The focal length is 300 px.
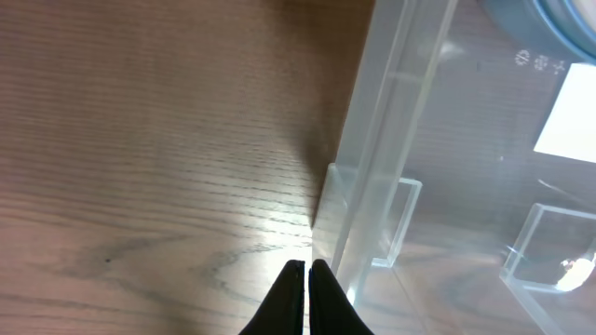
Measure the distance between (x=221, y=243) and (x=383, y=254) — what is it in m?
0.130

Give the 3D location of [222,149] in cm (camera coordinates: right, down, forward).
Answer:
(-5.5, -1.3, 21.1)

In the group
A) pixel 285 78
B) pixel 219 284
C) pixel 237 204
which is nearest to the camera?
pixel 285 78

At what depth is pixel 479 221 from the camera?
0.240m

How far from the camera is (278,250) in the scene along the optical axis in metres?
0.239

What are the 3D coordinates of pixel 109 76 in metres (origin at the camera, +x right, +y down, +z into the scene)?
(-0.123, -0.059, 0.192)

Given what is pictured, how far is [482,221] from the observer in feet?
0.789

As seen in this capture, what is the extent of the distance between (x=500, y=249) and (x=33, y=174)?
0.362 metres

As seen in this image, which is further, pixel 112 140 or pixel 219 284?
pixel 219 284

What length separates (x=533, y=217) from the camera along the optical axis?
0.242 metres

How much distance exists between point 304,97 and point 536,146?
6.93 inches

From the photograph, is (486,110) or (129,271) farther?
(129,271)

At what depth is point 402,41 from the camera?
195 mm

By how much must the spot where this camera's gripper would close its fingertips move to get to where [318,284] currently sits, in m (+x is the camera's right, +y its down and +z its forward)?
(0.005, -0.005, -0.021)

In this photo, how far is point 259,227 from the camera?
23.1 cm

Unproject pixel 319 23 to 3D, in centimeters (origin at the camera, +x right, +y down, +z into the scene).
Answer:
(1.2, -9.0, 18.8)

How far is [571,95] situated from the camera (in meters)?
0.211

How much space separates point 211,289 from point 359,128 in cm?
17.5

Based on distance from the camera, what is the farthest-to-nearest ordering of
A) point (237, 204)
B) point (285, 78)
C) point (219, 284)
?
point (219, 284), point (237, 204), point (285, 78)

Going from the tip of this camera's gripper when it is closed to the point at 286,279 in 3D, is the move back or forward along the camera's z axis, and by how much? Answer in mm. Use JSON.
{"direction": "back", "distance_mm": 17}

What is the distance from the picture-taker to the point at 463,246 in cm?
24.7

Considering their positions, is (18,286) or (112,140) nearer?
(112,140)

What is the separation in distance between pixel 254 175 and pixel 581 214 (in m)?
0.265

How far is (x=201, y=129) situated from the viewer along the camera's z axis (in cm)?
20.6

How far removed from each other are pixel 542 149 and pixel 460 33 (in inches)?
4.31

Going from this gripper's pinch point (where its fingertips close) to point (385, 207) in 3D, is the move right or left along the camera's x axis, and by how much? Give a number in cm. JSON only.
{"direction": "right", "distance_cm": 6.6}

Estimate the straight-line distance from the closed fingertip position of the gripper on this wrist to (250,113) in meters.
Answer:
0.134
